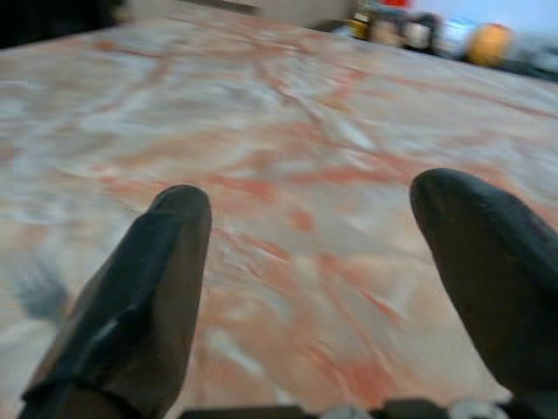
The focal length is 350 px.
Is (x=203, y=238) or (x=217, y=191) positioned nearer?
(x=203, y=238)

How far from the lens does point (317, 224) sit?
28.7 cm

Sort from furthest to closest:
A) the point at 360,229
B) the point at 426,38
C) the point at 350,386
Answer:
the point at 426,38, the point at 360,229, the point at 350,386

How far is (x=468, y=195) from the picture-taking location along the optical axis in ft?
0.26

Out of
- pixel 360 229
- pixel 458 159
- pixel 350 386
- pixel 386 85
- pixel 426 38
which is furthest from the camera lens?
pixel 426 38

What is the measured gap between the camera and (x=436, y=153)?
390 mm

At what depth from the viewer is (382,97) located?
0.53 metres

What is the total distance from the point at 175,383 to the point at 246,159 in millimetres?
306

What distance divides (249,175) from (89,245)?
0.15 m

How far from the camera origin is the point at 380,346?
201 millimetres

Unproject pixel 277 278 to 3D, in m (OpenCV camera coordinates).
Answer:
(-0.003, 0.047, 0.240)

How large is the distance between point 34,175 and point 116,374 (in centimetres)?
33.5

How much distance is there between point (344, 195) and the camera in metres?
0.32

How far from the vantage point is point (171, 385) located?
0.247 feet

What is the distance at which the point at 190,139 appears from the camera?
392 mm

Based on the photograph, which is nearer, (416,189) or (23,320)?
(416,189)

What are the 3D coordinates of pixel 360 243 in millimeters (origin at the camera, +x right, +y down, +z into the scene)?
(60, 26, 269)

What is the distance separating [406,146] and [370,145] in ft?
0.14

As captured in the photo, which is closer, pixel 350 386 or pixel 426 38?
pixel 350 386

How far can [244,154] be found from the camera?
0.37 meters

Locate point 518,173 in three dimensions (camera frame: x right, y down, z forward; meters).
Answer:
(0.243, -0.038, 0.359)

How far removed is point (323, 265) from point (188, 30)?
826 mm

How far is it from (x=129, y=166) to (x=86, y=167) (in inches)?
1.60
